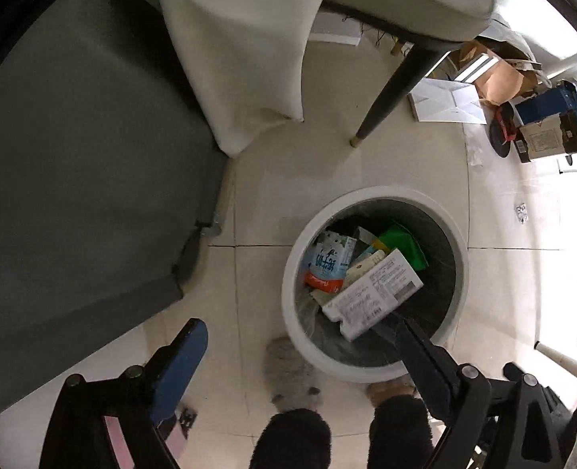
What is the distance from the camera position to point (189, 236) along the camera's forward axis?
46.0 cm

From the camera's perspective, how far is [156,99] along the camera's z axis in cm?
22.1

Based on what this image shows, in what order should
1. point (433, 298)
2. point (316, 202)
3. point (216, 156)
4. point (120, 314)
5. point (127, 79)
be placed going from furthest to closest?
point (316, 202) > point (216, 156) > point (433, 298) > point (120, 314) > point (127, 79)

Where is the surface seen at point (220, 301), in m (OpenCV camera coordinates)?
(-0.159, 0.155, 0.540)

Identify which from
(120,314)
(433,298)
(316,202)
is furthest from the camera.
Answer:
(316,202)

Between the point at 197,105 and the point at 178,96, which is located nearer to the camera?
the point at 178,96

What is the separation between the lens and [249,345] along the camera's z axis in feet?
1.79

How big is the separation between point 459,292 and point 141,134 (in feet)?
1.45

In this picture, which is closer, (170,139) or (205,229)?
(170,139)

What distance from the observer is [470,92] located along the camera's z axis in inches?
18.77

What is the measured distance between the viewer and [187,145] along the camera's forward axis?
33.5 centimetres

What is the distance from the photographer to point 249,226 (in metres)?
0.53

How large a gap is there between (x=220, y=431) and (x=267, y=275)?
0.55 meters

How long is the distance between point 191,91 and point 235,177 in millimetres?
257

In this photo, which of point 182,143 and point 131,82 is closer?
point 131,82

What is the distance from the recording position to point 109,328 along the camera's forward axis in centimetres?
23.1

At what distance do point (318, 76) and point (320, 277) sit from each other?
0.48m

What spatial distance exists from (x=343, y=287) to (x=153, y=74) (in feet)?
1.25

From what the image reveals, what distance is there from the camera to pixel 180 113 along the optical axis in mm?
281

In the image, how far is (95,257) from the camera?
0.685 ft

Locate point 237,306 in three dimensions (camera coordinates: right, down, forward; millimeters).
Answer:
(-118, 164, 540)

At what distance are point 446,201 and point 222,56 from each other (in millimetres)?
577

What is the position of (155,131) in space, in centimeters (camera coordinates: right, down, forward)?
(-16.1, -12.6, 24.8)
